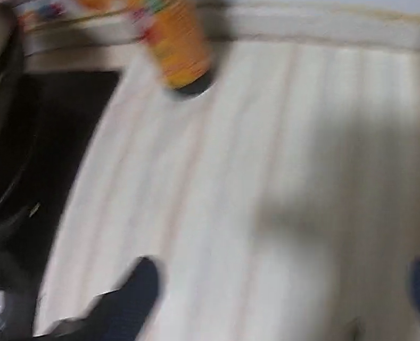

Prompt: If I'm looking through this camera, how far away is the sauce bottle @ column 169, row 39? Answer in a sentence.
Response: In this image, the depth of the sauce bottle @ column 169, row 39 is roughly 29.4 centimeters.

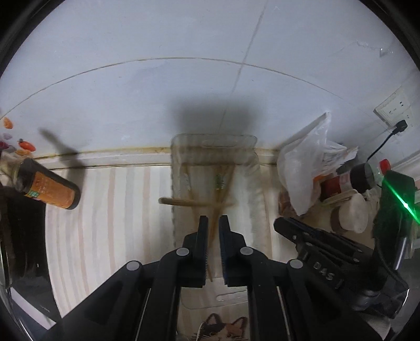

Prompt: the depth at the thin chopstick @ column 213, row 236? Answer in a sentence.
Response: The range from the camera to the thin chopstick @ column 213, row 236 is 28.5 centimeters.

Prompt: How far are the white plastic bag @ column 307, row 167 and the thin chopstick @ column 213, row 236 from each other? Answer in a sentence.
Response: Taking depth into account, the white plastic bag @ column 307, row 167 and the thin chopstick @ column 213, row 236 are 20.3 centimeters apart.

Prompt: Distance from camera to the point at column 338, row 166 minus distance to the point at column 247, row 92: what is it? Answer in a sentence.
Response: From the viewpoint, the point at column 338, row 166 is farther than the point at column 247, row 92 by approximately 5.7 centimeters.

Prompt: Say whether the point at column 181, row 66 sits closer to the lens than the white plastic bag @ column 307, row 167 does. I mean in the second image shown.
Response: yes

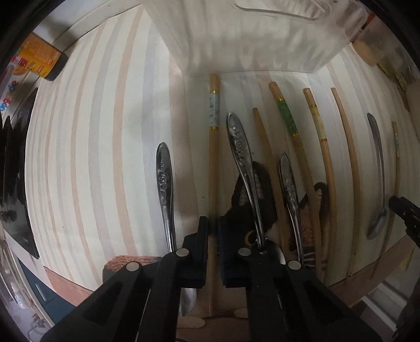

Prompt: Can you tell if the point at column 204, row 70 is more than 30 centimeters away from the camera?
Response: no

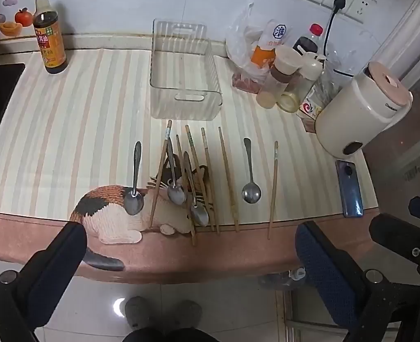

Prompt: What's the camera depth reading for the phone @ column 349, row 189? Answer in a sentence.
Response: The phone @ column 349, row 189 is at a depth of 57.6 centimeters.

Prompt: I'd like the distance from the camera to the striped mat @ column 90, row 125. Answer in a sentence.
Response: The striped mat @ column 90, row 125 is at a depth of 48.2 centimeters.

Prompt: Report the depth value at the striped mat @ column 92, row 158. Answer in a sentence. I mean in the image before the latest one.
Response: Looking through the camera, the striped mat @ column 92, row 158 is about 13.7 centimeters away.

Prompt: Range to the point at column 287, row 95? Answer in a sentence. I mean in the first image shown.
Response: By my estimate, the point at column 287, row 95 is 32.4 centimeters from the camera.

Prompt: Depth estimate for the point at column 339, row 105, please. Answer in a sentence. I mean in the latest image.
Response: The point at column 339, row 105 sits 53.4 centimeters from the camera.

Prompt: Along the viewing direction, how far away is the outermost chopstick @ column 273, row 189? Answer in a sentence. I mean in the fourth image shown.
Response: The distance from the camera to the outermost chopstick @ column 273, row 189 is 52.9 centimeters.

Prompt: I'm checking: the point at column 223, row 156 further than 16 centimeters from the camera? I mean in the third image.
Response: no

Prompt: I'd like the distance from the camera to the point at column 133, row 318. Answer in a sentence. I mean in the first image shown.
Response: The distance from the camera to the point at column 133, row 318 is 8.6 centimeters.

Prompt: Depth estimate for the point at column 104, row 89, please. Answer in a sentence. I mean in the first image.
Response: The point at column 104, row 89 sits 39.9 centimeters from the camera.

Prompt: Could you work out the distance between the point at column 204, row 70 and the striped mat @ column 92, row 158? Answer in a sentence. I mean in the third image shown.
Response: The point at column 204, row 70 and the striped mat @ column 92, row 158 sit about 14.1 centimeters from each other.

